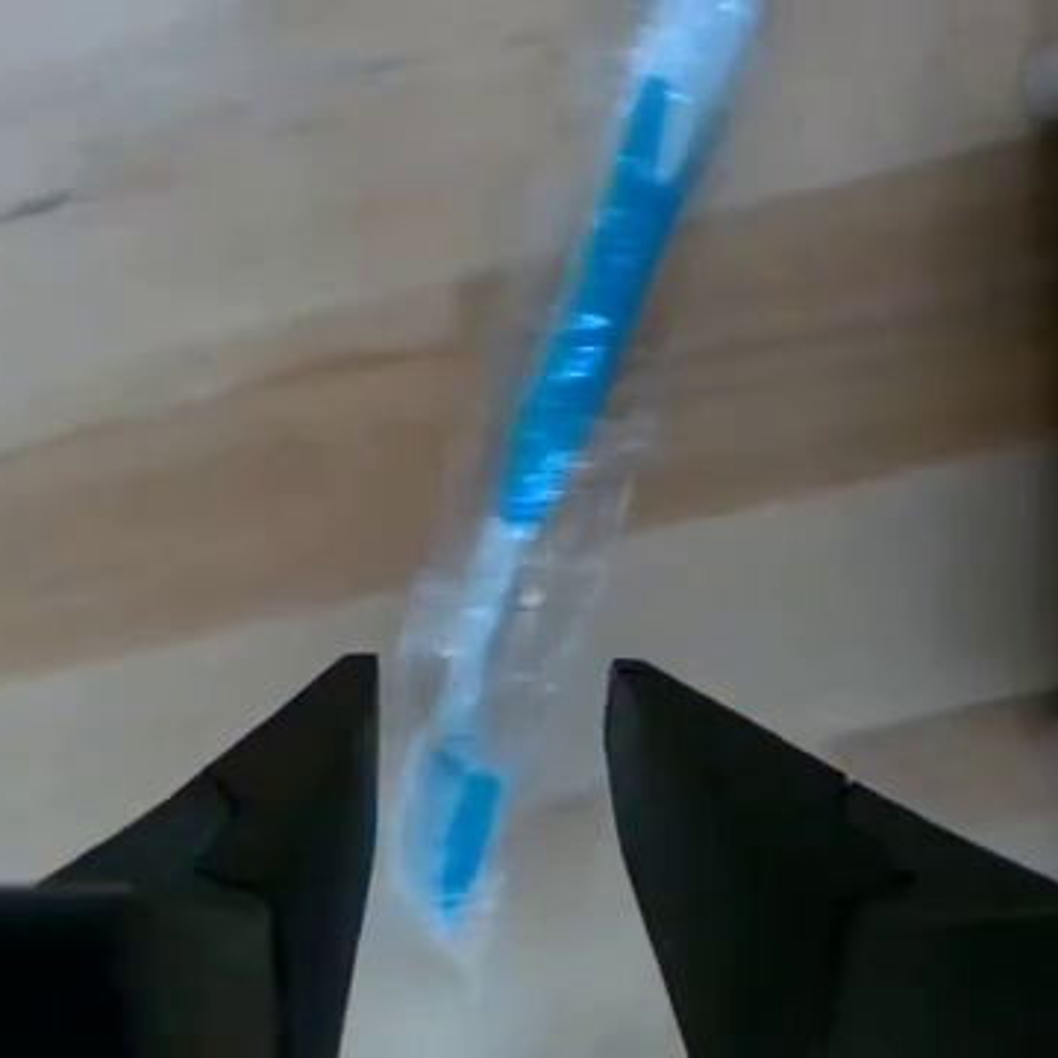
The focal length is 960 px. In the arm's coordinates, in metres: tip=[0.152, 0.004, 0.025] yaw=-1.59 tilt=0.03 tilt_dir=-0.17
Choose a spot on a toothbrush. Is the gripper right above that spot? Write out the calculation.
Toothbrush: pixel (539, 459)
Where the gripper would land: (473, 574)
Offset right in the image ≈ 0.010 m
Offset up in the image ≈ 0.017 m
Image right, in the arm's axes = (cos(yaw), sin(yaw)) = (cos(-1.59), sin(-1.59)) = (-0.019, -1.000)
Image up, in the arm's axes = (-sin(yaw), cos(yaw)) = (1.000, -0.019)
Move = offset right × image right + offset up × image up = 0.010 × (-0.019, -1.000) + 0.017 × (1.000, -0.019) = (0.017, -0.010) m
Target = tip + move = (0.152, 0.004) + (0.017, -0.010) = (0.169, -0.006) m
Distance to move = √(0.017² + (-0.010)²) = 0.01972 m
Lined up (within 0.02 m)? 0.01972 < 0.02, so yes
